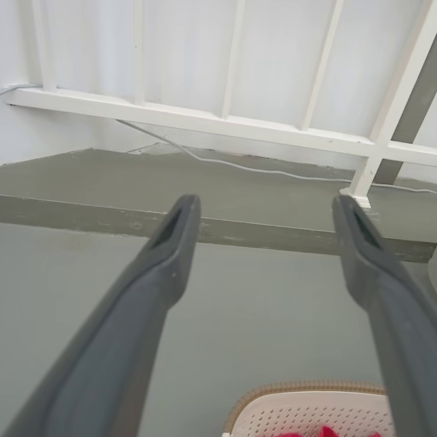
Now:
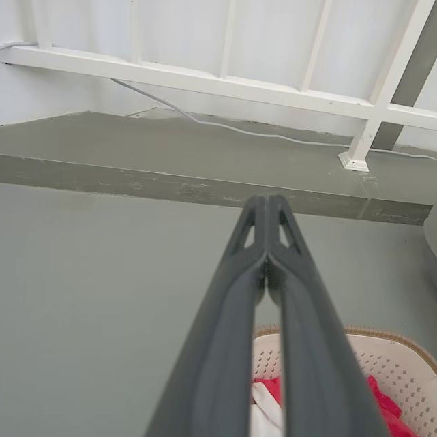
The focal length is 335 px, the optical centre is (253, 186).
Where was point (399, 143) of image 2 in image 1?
[401, 176]
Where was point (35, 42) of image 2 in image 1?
[40, 84]
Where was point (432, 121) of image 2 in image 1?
[433, 157]
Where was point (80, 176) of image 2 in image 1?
[80, 216]
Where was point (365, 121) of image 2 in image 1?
[366, 159]
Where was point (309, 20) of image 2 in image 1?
[308, 59]
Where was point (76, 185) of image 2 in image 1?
[75, 224]
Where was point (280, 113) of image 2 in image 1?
[281, 148]
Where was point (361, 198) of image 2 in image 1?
hidden
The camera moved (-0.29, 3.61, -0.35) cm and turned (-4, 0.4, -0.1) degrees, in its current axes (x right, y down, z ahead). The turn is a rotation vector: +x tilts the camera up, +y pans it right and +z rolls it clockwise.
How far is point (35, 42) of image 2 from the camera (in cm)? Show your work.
In image 1: (40, 84)
Lens distortion: too large to triangulate
Depth ≈ 70.0 cm
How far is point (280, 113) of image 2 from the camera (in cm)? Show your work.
In image 1: (281, 148)
Lens distortion: small
With the camera's turn undone = (281, 148) rotated by (4, -0.4, 0.1) degrees = (279, 124)
Parallax in y = 124 - 113 = 11 px
Pixels from centre = 124 - 186 = -62 px
Depth = (focal length · move down - pixels from centre · move ahead) / parallax = (335 · 3.61 - (-62) · (-0.35)) / 11 = (1209.35 - 21.7) / 11 = 1187.65 / 11 = 108.0 cm
